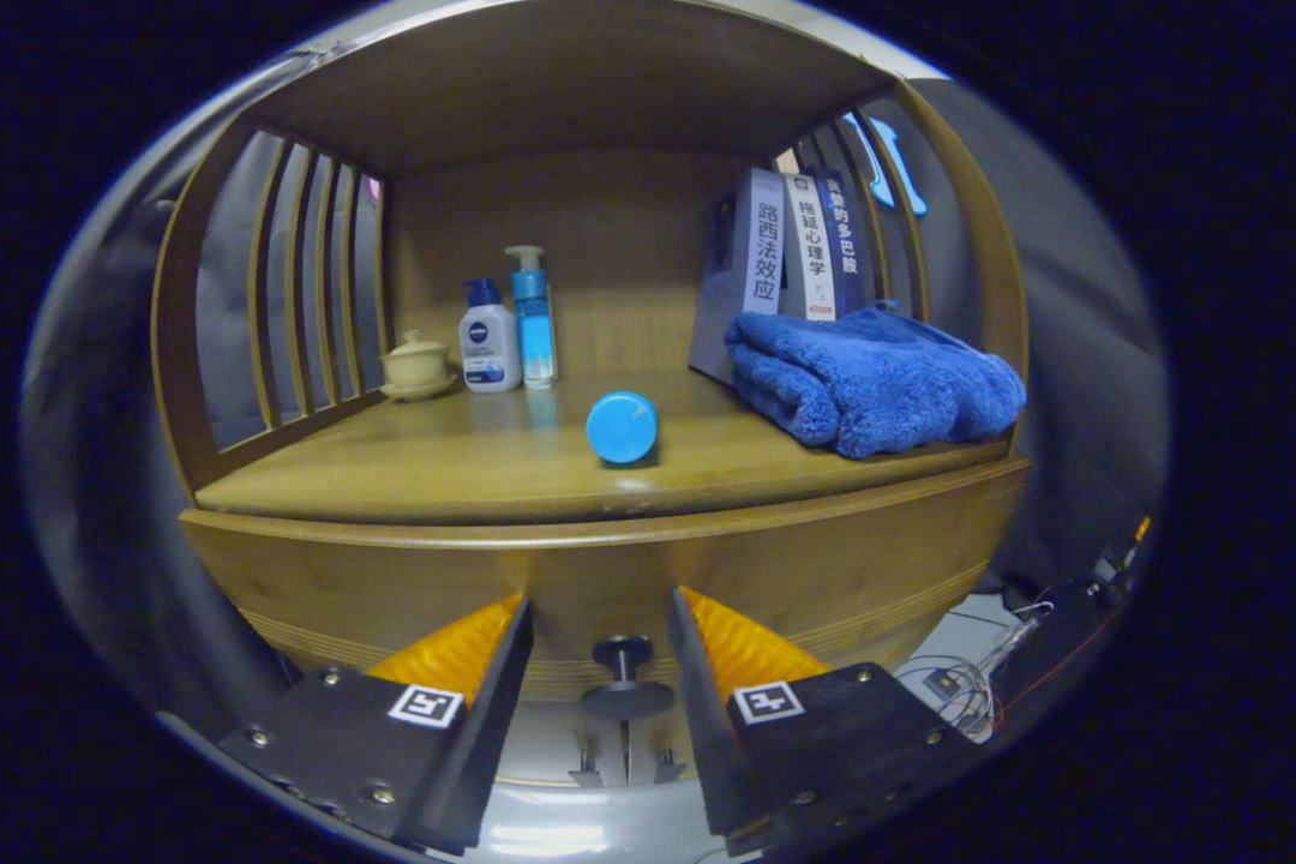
If a crop mistakenly cut the part of the folded blue towel at column 869, row 377 out of the photo, which half was removed, left or right?
=> right
Starting at the middle of the photo, does the path to the saucer at column 419, row 393 head towards or away from the left border?
=> towards
